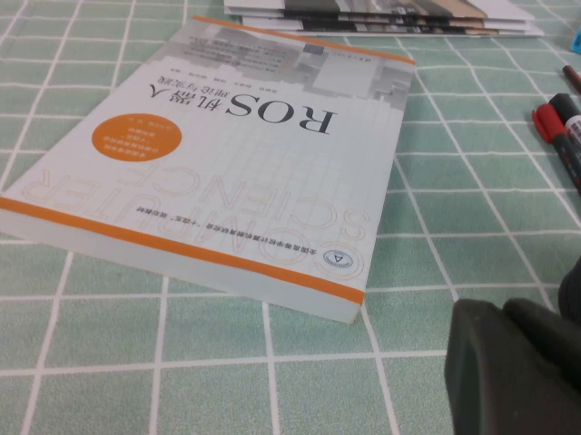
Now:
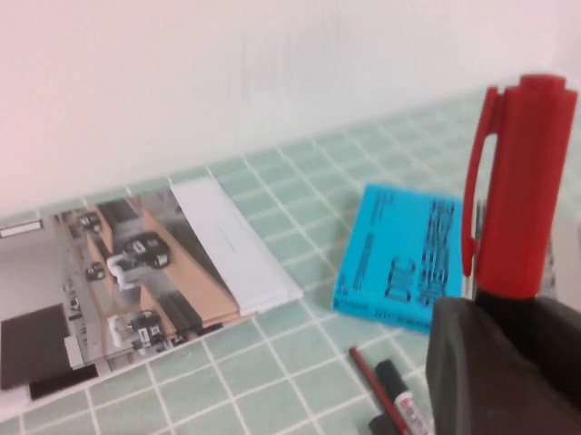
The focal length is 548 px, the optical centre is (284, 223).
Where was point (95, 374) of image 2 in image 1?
[354, 29]
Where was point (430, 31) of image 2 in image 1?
out of view
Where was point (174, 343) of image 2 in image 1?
[421, 30]
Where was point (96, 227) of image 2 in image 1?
out of view
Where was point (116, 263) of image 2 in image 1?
out of view
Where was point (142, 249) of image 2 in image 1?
out of view
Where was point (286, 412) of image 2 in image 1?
[518, 86]
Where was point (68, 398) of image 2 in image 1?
[331, 37]
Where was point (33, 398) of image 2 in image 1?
[304, 28]
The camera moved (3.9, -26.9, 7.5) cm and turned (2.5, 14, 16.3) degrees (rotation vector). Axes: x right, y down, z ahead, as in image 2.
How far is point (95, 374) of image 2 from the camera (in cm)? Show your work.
Same point in image 1: (354, 29)
Lens distortion: small
With the camera's turn undone = (354, 29) rotated by (-2.5, -14, -16.3) degrees = (167, 61)
Disparity in y = 61 − 374 = -313 px
Pixels from centre = 61 − 223 = -162 px
Depth = (focal length × move down − pixels from centre × move ahead) ÷ disparity = (548 × (-26.9) − (-162) × 7.5) ÷ (-313) = (-14741.2 − (-1215)) ÷ (-313) = -13526.2 ÷ (-313) = 43.2 cm
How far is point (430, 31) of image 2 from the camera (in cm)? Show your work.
Same point in image 1: out of view, so can't triangulate
Estimated depth ≈ 71.1 cm
